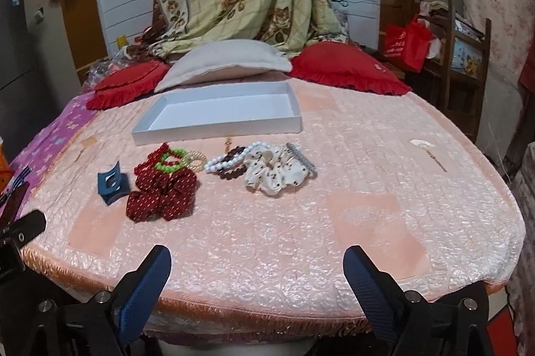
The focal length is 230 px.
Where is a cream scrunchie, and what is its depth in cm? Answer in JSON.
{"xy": [273, 168], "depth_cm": 29.7}
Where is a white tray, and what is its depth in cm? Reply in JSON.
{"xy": [235, 108], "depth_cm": 50.4}
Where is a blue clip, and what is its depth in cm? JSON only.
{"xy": [113, 184], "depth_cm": 31.9}
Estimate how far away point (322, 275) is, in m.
0.212
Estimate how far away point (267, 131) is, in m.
0.408
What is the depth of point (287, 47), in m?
1.039
